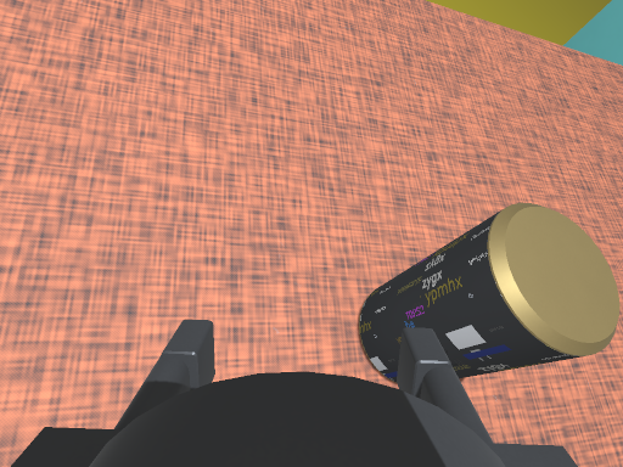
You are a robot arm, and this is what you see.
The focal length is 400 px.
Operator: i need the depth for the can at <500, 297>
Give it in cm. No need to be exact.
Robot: 15
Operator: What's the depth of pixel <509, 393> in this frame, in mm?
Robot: 274
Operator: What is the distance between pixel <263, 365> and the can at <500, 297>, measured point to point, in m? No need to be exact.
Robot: 0.13
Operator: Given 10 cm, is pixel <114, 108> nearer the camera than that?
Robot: no
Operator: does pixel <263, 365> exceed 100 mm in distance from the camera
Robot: yes
